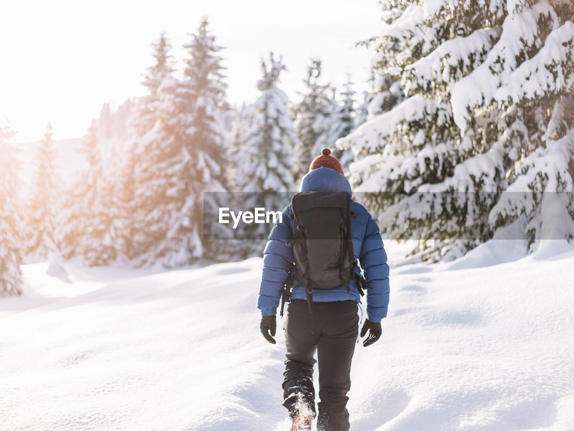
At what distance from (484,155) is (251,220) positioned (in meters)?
17.4

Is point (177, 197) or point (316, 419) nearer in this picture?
point (316, 419)

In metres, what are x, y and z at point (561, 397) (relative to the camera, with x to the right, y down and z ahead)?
(2.07, 1.38, 3.10)

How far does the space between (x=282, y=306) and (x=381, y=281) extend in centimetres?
73

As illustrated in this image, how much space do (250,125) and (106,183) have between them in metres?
9.80

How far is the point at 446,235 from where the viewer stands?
343 inches

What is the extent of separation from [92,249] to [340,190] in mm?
25811

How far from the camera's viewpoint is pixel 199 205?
23231mm

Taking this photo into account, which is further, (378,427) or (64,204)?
(64,204)

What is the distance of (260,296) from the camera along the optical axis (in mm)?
2978

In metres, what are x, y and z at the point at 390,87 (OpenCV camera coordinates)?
(3.88, -4.76, 15.48)

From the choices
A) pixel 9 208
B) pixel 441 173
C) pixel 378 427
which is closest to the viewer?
pixel 378 427

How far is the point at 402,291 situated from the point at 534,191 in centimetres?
310

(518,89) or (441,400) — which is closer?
(441,400)

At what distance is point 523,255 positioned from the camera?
6818mm

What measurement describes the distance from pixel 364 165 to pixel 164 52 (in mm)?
21852

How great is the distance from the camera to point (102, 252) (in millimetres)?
25371

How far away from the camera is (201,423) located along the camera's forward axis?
10.6 ft

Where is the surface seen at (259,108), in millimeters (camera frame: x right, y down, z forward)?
(-1625, -6287, 24769)

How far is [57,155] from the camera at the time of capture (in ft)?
121

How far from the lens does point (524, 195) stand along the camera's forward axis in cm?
701

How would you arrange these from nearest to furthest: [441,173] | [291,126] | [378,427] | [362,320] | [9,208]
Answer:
[378,427], [362,320], [441,173], [9,208], [291,126]

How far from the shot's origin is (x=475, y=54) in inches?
284
